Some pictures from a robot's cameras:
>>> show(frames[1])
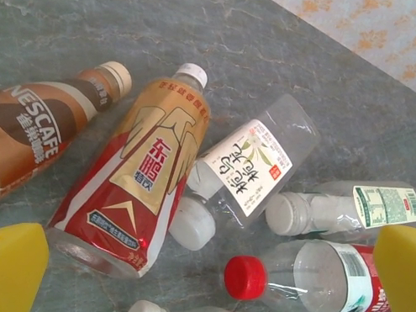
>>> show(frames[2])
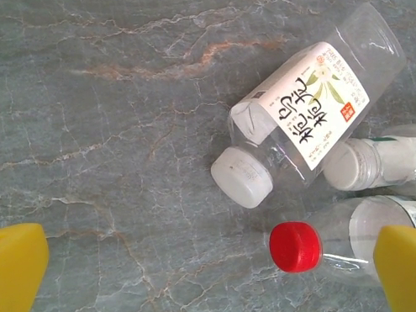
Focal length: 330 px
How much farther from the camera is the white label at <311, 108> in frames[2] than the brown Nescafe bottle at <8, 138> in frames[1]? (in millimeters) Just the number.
40

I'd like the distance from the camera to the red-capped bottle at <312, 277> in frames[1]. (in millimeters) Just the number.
279

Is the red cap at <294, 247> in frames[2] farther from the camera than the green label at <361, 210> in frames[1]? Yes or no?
No.

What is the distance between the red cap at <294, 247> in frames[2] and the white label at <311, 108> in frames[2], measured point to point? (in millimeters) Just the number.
91

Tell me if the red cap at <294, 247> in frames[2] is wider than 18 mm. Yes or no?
Yes.

